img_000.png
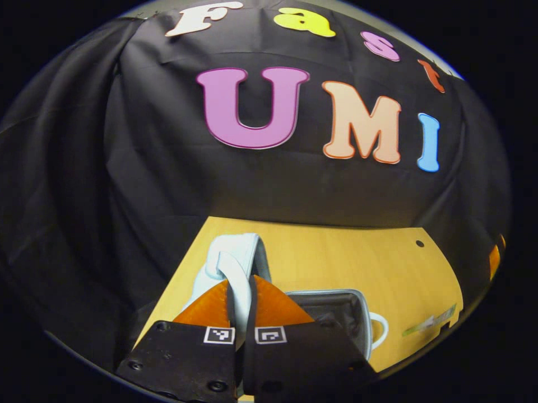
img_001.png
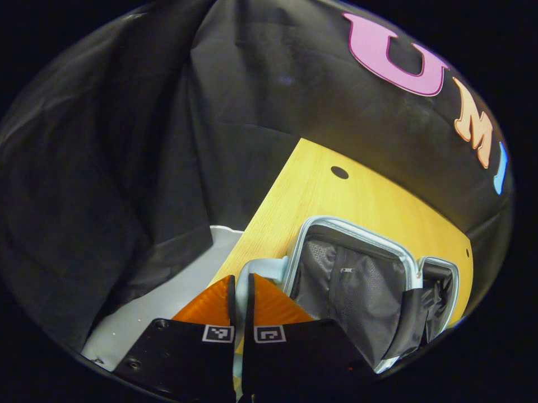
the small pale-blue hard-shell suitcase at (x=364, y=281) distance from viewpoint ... 20.2cm
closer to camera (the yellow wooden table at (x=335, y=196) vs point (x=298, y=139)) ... The yellow wooden table at (x=335, y=196)
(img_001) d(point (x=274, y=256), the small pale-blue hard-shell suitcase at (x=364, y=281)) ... 13.7cm
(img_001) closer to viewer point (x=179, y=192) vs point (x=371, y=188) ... Point (x=371, y=188)
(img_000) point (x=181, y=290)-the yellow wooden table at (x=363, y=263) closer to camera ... Point (x=181, y=290)
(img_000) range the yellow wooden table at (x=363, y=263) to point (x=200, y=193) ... 66.6cm
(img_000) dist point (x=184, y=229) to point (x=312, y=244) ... 54.6cm
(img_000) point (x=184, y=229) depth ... 73.2cm
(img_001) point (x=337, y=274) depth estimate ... 20.6cm
